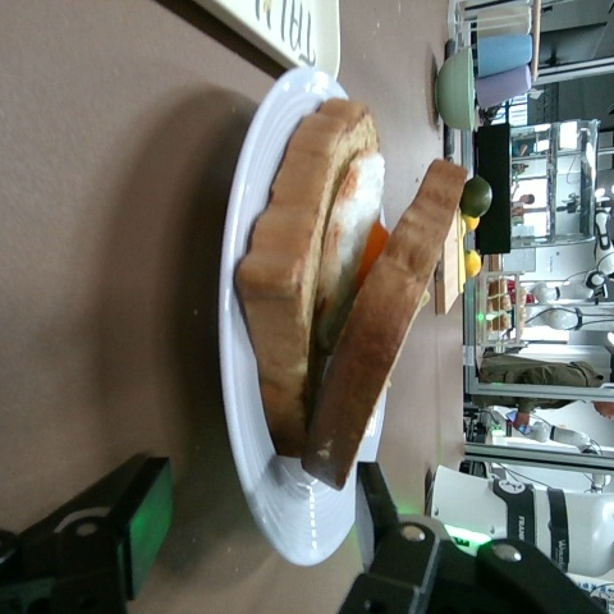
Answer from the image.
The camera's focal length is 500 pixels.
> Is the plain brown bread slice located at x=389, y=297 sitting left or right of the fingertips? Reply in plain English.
In the photo, the plain brown bread slice located at x=389, y=297 is found to the right of the gripper.
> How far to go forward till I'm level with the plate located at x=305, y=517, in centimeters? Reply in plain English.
The forward offset of the plate located at x=305, y=517 from the gripper's fingertips along the tool axis is 3.9cm.
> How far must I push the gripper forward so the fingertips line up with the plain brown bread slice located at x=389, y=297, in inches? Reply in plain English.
Depth-wise, along the approach, the plain brown bread slice located at x=389, y=297 lies in front of the fingers by 0.2in.
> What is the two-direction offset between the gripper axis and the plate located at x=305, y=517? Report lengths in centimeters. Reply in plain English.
The sideways and vertical offset from the gripper's axis to the plate located at x=305, y=517 is 1.5cm to the right and 2.6cm down.
